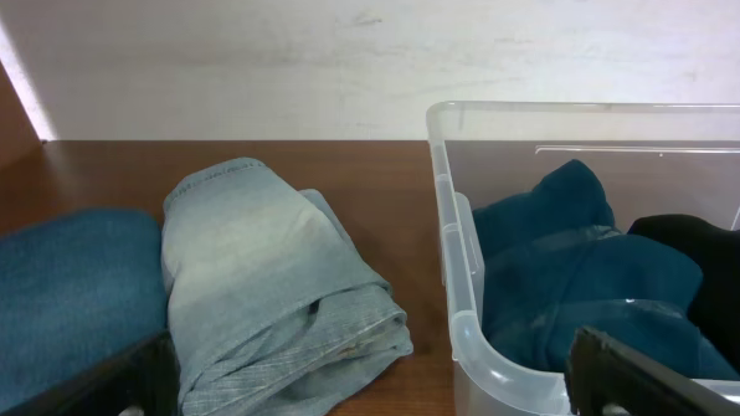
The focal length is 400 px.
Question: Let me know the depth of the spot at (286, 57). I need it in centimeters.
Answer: approx. 56.7 cm

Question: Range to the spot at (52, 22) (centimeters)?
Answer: approx. 56.0 cm

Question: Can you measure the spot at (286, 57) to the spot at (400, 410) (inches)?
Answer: approx. 18.9 in

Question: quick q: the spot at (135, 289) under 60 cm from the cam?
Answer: yes

